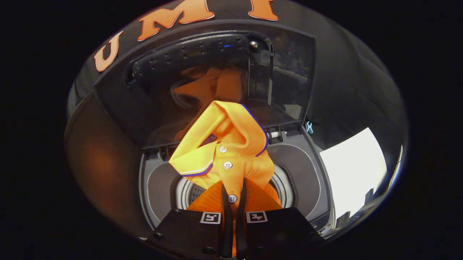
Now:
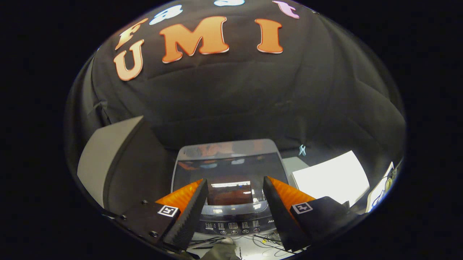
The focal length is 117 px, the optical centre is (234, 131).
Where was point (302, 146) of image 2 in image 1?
[308, 123]
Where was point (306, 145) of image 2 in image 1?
[312, 122]
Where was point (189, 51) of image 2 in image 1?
[168, 25]
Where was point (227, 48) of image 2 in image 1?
[212, 15]
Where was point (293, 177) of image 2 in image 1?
[320, 157]
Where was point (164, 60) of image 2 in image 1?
[139, 39]
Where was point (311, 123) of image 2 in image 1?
[318, 96]
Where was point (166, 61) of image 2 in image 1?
[141, 39]
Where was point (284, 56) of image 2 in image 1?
[279, 22]
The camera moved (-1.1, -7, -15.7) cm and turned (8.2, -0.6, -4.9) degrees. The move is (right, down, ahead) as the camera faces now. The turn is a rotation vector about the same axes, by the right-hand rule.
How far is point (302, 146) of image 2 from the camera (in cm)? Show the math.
In image 1: (308, 123)
Lens distortion: too large to triangulate
Depth ≈ 111.7 cm
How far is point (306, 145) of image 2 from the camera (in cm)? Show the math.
In image 1: (312, 122)
Lens distortion: too large to triangulate
Depth ≈ 109.5 cm
